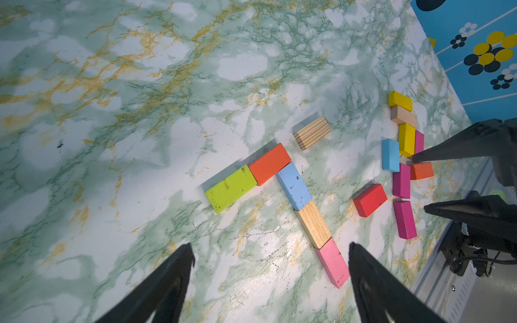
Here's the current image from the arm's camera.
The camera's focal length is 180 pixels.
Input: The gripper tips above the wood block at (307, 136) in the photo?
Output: No.
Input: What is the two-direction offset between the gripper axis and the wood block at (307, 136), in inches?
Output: Right 2.5 in, down 0.8 in.
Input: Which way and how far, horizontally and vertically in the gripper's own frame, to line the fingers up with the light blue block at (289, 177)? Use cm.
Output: Right 3.3 cm, down 6.0 cm.
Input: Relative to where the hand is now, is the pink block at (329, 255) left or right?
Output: Right.
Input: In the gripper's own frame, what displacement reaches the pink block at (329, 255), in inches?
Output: Right 3.5 in, down 6.1 in, forward 4.2 in.
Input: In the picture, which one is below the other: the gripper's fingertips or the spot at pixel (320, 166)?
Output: The gripper's fingertips.
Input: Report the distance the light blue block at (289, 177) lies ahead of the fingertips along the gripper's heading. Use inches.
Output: 6.0 in.
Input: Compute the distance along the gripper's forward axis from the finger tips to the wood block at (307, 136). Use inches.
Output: 7.9 in.
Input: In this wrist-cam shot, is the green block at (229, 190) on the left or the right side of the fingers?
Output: Left.
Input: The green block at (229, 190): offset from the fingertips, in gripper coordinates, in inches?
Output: Left 1.8 in, down 2.1 in, forward 4.6 in.
